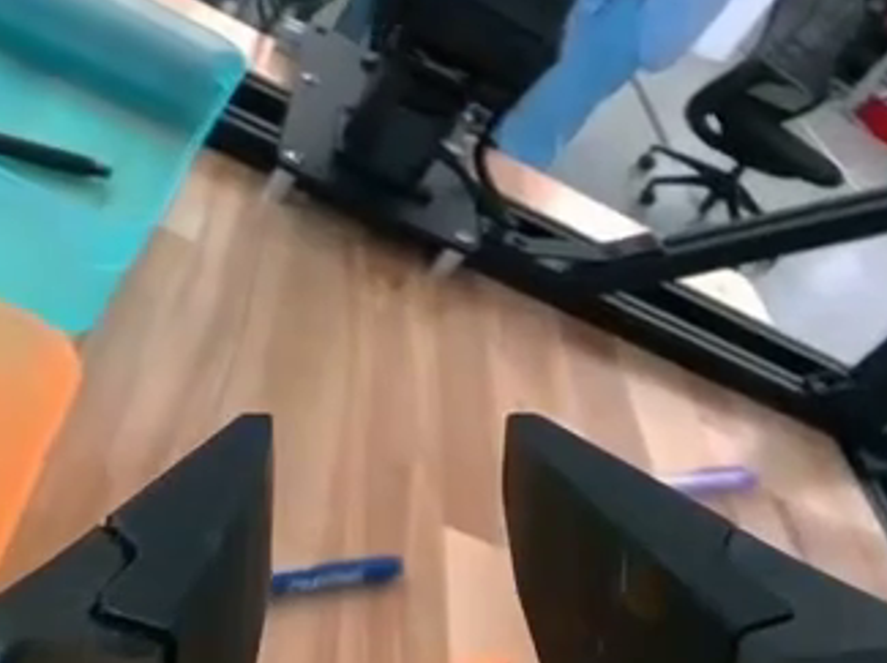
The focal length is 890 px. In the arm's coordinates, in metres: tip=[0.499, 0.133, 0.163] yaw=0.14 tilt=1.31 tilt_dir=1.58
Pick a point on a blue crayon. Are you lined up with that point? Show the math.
Blue crayon: pixel (367, 571)
Spot straight below the gripper: below the picture
Error right in the picture ~ 0.084 m
Error up in the picture ~ 0.122 m
Picture right, in the arm's axes = (cos(yaw), sin(yaw)) = (cos(0.14), sin(0.14)) = (0.990, 0.140)
Picture up, in the arm's axes = (-sin(yaw), cos(yaw)) = (-0.140, 0.990)
Move = error right * picture right + error up * picture up = 0.084 * (0.990, 0.140) + 0.122 * (-0.140, 0.990) = (0.066, 0.133) m
Goal = tip + move = (0.499, 0.133) + (0.066, 0.133) = (0.565, 0.266) m
Distance to move = sqrt(0.066**2 + 0.133**2) = 0.148 m
Lined up (within 0.02 m)? 0.148 >= 0.02, so no
